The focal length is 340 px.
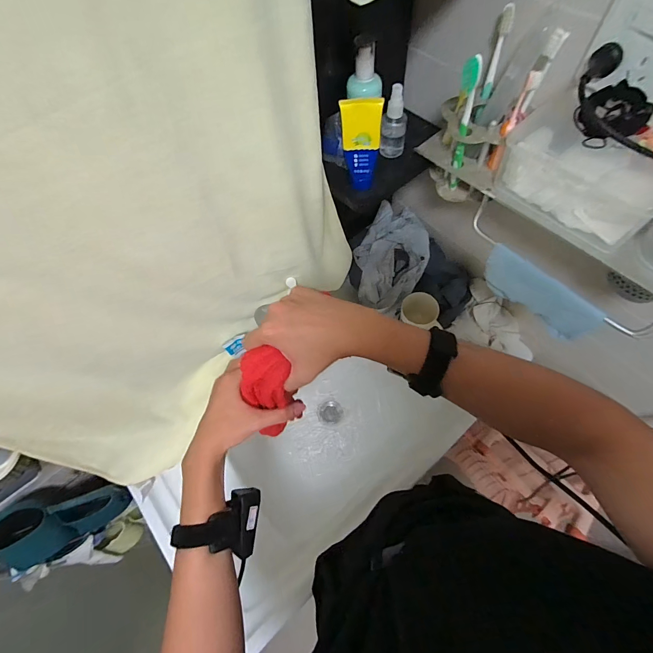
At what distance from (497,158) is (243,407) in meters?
0.457

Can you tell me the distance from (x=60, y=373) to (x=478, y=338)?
0.731m

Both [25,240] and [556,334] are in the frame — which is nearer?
[25,240]

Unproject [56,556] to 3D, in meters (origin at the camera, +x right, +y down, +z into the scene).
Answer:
(-0.556, 0.476, 0.738)

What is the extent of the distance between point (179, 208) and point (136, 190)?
2.14 inches

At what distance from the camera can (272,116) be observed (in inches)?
14.47

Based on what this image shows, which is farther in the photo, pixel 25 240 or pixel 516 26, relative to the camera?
pixel 516 26

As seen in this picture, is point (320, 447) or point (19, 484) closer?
point (19, 484)

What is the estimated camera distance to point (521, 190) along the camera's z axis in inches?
16.89

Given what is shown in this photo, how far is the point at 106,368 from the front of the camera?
53.5 centimetres

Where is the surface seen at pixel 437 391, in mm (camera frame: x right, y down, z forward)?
(111, 63, 330)

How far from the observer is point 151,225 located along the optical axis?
15.33 inches

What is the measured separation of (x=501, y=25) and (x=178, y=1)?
0.363 metres

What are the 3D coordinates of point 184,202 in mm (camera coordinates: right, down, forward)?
(-161, -143, 399)

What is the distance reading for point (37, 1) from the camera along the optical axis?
232 millimetres

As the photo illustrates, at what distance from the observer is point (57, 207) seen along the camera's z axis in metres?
0.314

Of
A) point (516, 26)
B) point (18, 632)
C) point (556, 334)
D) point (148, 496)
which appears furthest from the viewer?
point (18, 632)

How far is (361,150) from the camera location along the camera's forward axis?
0.464m

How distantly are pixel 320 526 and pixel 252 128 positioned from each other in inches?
26.88

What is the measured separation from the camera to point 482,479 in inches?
50.61

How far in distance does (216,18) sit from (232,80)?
47 mm

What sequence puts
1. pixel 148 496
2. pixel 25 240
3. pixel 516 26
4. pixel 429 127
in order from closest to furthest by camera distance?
pixel 25 240 < pixel 516 26 < pixel 429 127 < pixel 148 496

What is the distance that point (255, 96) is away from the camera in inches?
13.64
